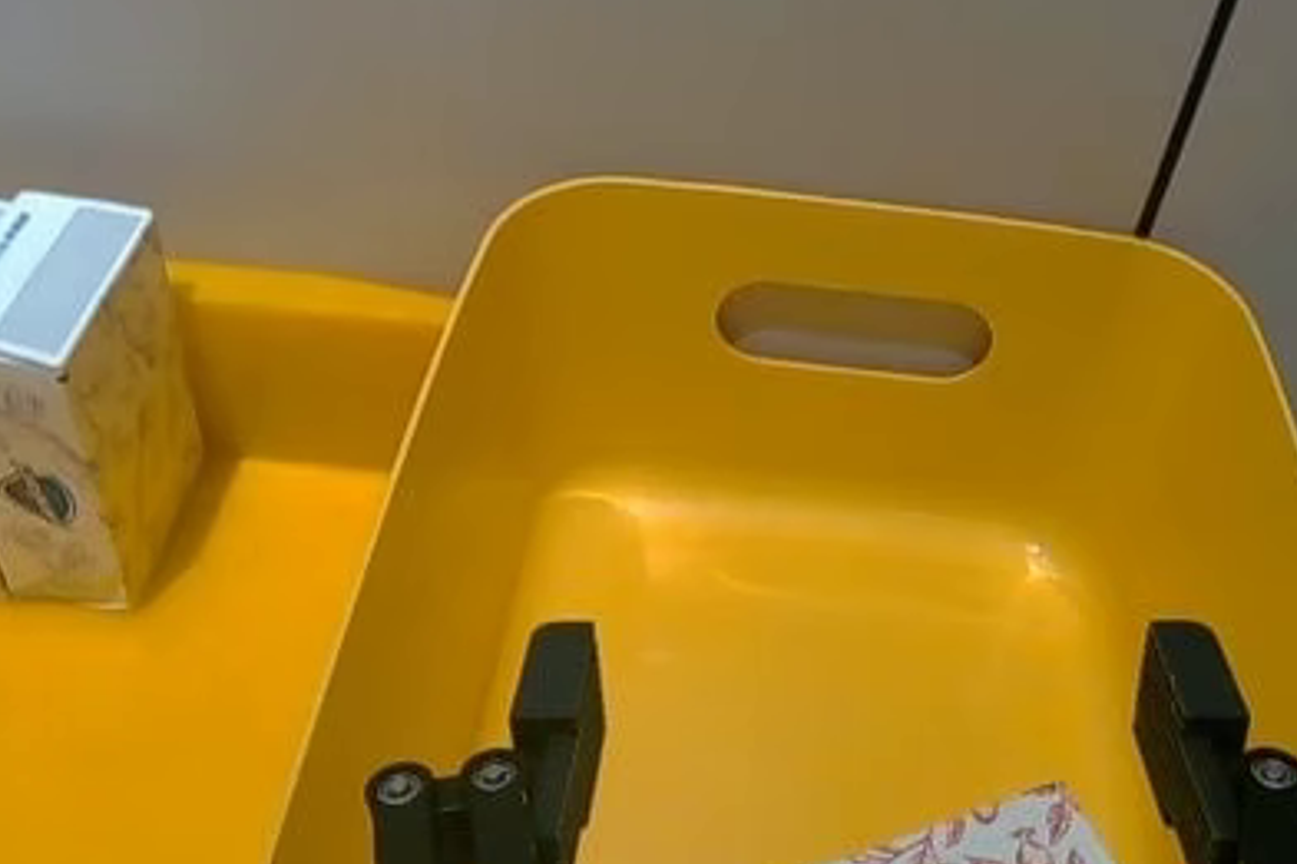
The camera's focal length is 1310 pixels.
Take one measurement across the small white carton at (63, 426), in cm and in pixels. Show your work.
Physical span ≈ 11.1 cm
Opposite edges: (17, 198), (99, 600)
Span in pixels = √((99 - 17)² + (600 - 198)²) = 410 px
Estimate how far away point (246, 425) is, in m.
0.403
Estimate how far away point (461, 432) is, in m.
0.320
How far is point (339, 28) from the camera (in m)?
0.325
